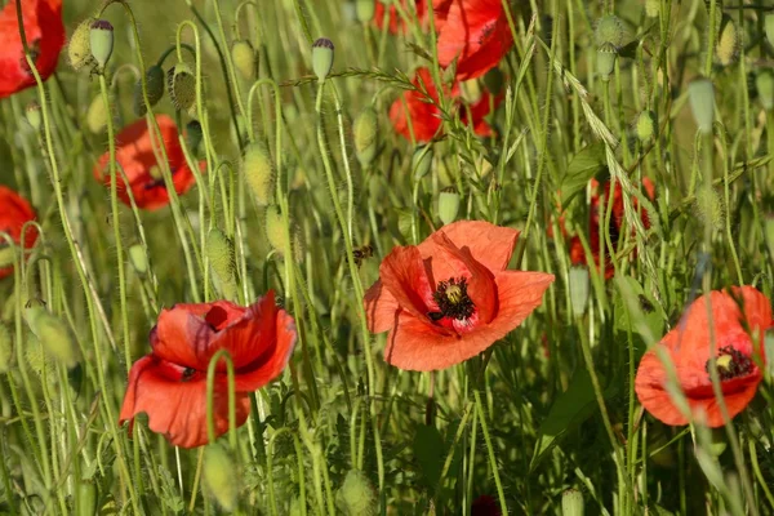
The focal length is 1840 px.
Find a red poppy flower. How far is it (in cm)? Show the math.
Position in the image: (450, 296)
Edges: (373, 332), (552, 275)
Span in the image = √((552 − 373)² + (332 − 275)²) = 188 px
True span ≈ 6.4 cm
Distance from the camera = focal length × true span ÷ span in the image = 1840 × 6.4 ÷ 188 = 62.6 cm
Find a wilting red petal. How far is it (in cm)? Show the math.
Position in the image: (177, 403)
Edges: (128, 386), (243, 423)
Span in the image = √((243 − 128)² + (423 − 386)²) = 121 px
True span ≈ 3.7 cm
Distance from the camera = focal length × true span ÷ span in the image = 1840 × 3.7 ÷ 121 = 56.3 cm
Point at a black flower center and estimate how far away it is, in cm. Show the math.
Position in the image: (453, 301)
Edges: (449, 317), (459, 277)
Span in the image = √((459 − 449)² + (317 − 277)²) = 41 px
True span ≈ 1.5 cm
Distance from the camera = focal length × true span ÷ span in the image = 1840 × 1.5 ÷ 41 = 67.3 cm
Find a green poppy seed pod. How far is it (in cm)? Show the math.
Position in the image: (222, 262)
Edges: (213, 227), (231, 299)
Span in the image = √((231 − 213)² + (299 − 227)²) = 74 px
True span ≈ 2.5 cm
Distance from the camera = focal length × true span ÷ span in the image = 1840 × 2.5 ÷ 74 = 62.2 cm
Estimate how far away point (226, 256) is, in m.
0.610
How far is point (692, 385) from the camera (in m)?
0.604
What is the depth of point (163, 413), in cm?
56.9
